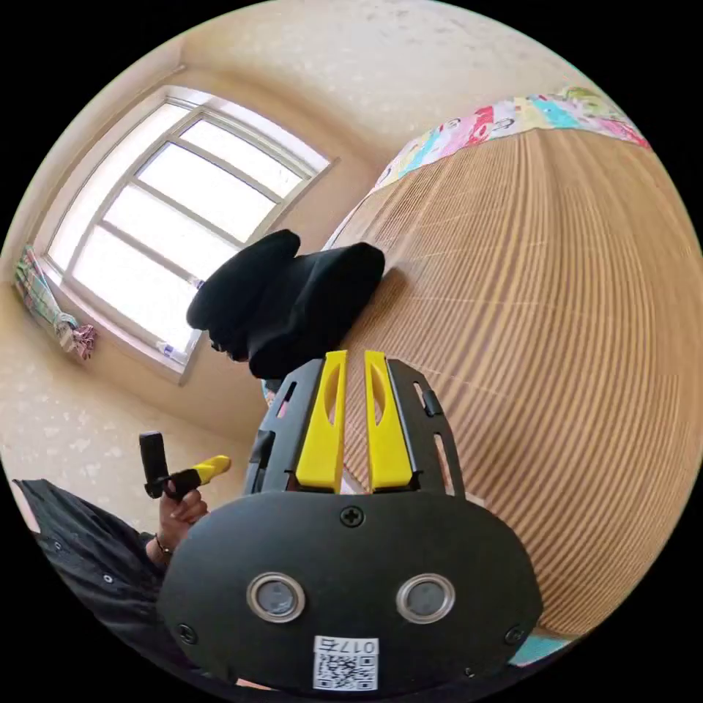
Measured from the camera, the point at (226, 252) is 1.23 meters away.
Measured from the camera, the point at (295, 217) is 1.23 meters away.
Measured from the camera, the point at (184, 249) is 1.07 meters away.
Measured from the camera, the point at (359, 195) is 1.33 meters away.
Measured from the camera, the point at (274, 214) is 1.24 meters away.
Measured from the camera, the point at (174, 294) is 1.12 meters away.
